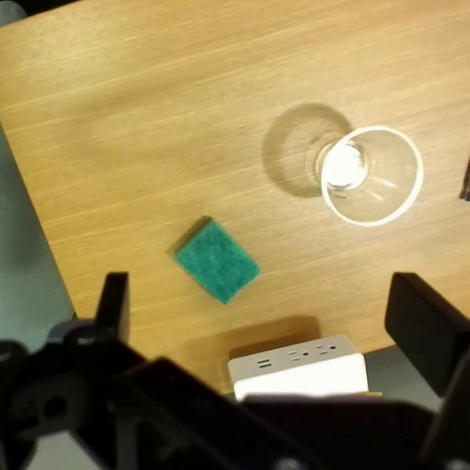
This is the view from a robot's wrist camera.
In the real world, how wide is the teal-green scouring sponge seen at column 217, row 261?
a) 2.5 inches
b) 1.3 inches
Answer: a
Looking at this picture, how long is the teal-green scouring sponge seen at column 217, row 261?
a) 1.3 inches
b) 2.2 inches
c) 3.6 inches
Answer: c
How far from the camera would you say the white power outlet box seen at column 300, row 368 is?
a) 20.4 inches
b) 35.6 inches
Answer: a
Distance of the wooden worktop seen at column 150, row 72 relative to the white power outlet box seen at column 300, row 368?
a) 7.8 inches
b) 13.8 inches
Answer: b
